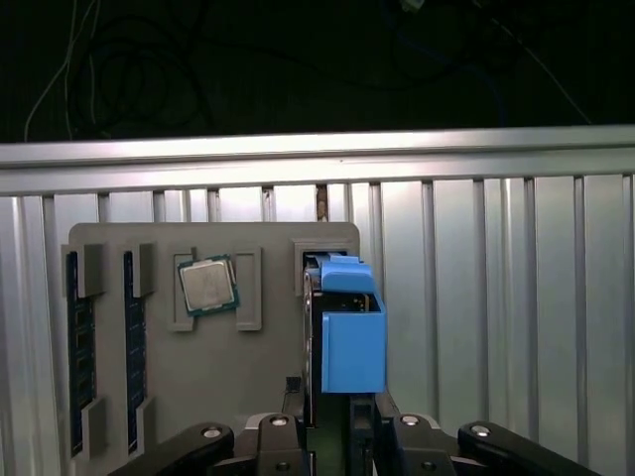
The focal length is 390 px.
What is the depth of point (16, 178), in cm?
28.1
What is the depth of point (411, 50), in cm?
105.4
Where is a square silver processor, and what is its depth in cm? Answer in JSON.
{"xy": [205, 280], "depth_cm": 27.0}
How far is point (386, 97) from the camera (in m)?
1.05
